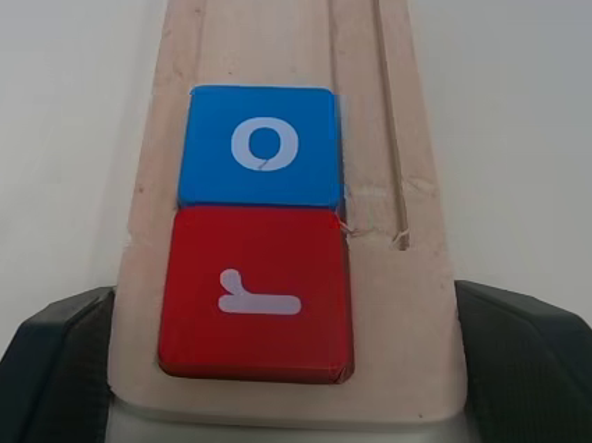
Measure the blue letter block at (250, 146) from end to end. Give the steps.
Physical size ≈ 3.1 cm
Edges: (185, 145), (338, 149)
Size in the image = √((338 − 185)² + (149 − 145)²) = 153 px
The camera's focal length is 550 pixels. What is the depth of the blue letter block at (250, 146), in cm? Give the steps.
Distance from the camera = focal length × physical size ÷ size in the image = 550 × 3.1 ÷ 153 = 11.1 cm
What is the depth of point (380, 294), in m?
0.100
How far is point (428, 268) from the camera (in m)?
0.103
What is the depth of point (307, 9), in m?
0.144
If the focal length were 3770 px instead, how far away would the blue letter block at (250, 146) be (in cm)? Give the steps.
Distance from the camera = focal length × physical size ÷ size in the image = 3770 × 3.1 ÷ 153 = 76.4 cm
